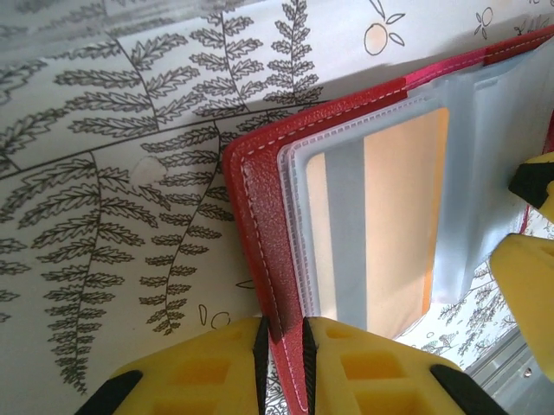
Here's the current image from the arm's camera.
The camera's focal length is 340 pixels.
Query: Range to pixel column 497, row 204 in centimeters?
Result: 14 cm.
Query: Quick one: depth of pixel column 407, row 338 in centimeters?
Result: 16 cm.
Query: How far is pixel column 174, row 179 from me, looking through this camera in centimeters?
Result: 7 cm.
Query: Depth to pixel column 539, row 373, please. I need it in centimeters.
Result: 35 cm.
